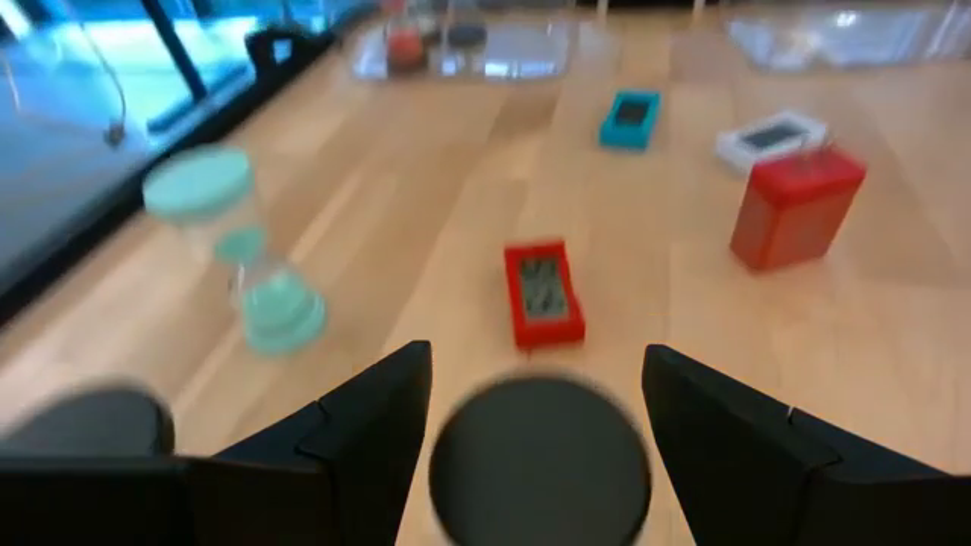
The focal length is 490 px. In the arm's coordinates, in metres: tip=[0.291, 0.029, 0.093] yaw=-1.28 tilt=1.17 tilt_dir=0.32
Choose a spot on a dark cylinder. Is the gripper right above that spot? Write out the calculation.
Dark cylinder: at (540, 470)
Going straight down, the gripper lands at: (535, 363)
Gap right in the picture ≈ -0.001 m
Gap up in the picture ≈ -0.025 m
Picture right, in the arm's axes = (cos(yaw), sin(yaw)) = (cos(-1.28), sin(-1.28)) = (0.287, -0.958)
Picture up, in the arm's axes = (-sin(yaw), cos(yaw)) = (0.958, 0.287)
Move = gap right × picture right + gap up × picture up = -0.001 × (0.287, -0.958) + (-0.025) × (0.958, 0.287) = (-0.024, -0.006) m
New position = tip + move = (0.291, 0.029) + (-0.024, -0.006) = (0.267, 0.023) m
Distance to move = √((-0.024)² + (-0.006)²) = 0.025 m
Lined up (within 0.02 m)? 0.025 ≥ 0.02, so no
